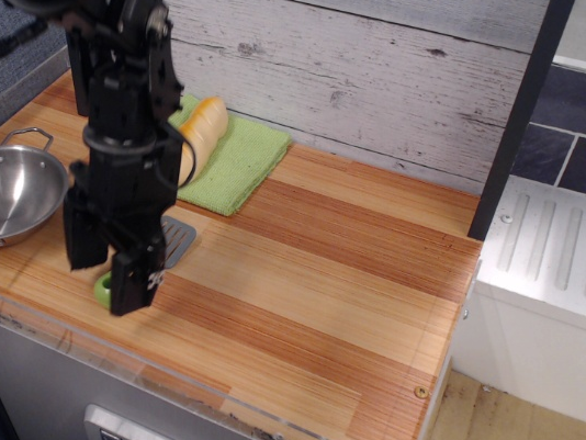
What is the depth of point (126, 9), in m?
0.300
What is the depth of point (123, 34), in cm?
30.5
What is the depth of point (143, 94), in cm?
35.3
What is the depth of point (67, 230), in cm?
42.9
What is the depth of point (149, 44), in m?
0.328
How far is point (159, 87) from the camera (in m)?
0.350
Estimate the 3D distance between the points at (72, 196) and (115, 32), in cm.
14.8
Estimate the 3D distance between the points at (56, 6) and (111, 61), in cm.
10.8
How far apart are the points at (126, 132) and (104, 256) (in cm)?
12.0
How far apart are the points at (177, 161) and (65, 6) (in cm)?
14.3
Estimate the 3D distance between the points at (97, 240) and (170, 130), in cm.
9.8
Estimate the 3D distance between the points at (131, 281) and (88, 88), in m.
0.110
